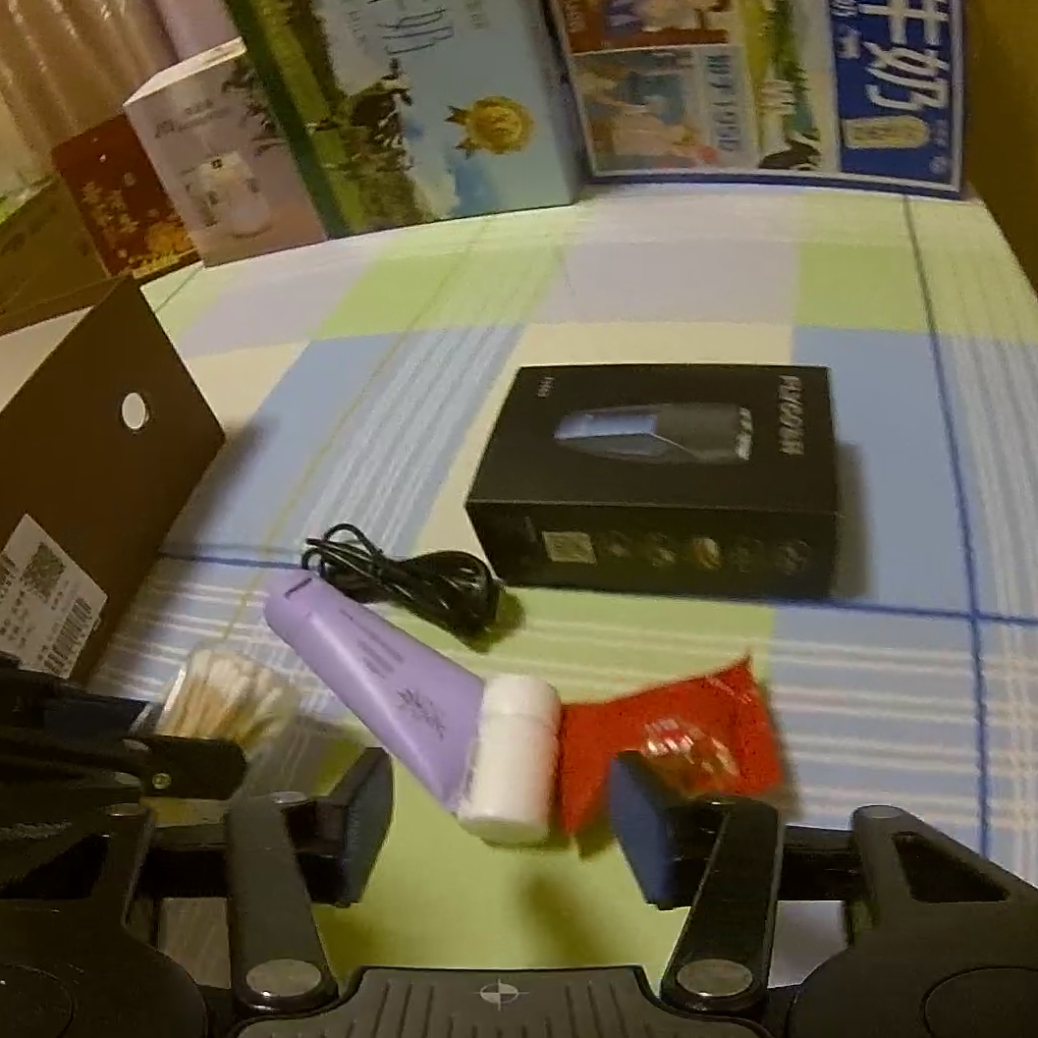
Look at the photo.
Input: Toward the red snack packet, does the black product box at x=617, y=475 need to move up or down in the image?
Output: Down.
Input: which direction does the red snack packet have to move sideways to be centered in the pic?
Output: Left.
